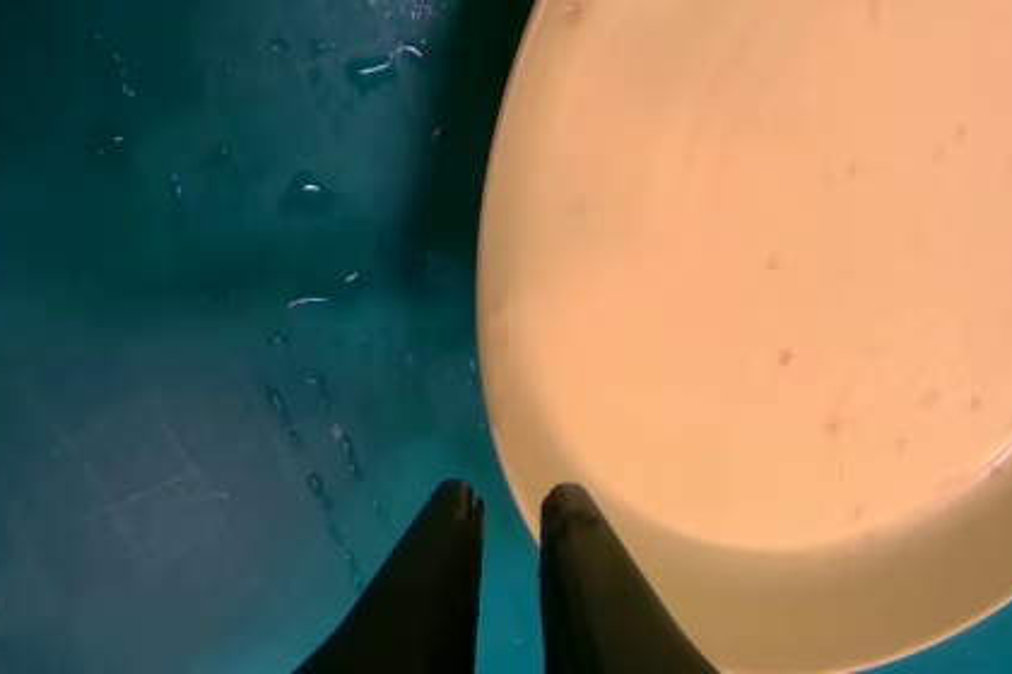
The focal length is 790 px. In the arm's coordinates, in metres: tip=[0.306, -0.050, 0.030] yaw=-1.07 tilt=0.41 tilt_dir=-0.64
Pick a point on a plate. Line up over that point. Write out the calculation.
Plate: pixel (880, 213)
Spot straight below the gripper: (423, 387)
Offset right in the image ~ 0.086 m
Offset up in the image ~ 0.025 m
Image right, in the arm's axes = (cos(yaw), sin(yaw)) = (cos(-1.07), sin(-1.07)) = (0.480, -0.877)
Image up, in the arm's axes = (-sin(yaw), cos(yaw)) = (0.877, 0.480)
Move = offset right * image right + offset up * image up = 0.086 * (0.480, -0.877) + 0.025 * (0.877, 0.480) = (0.063, -0.063) m
Goal = tip + move = (0.306, -0.050) + (0.063, -0.063) = (0.369, -0.113) m
Length of the move = sqrt(0.063**2 + (-0.063)**2) = 0.089 m
Lined up already (within 0.02 m)? 0.089 >= 0.02, so no
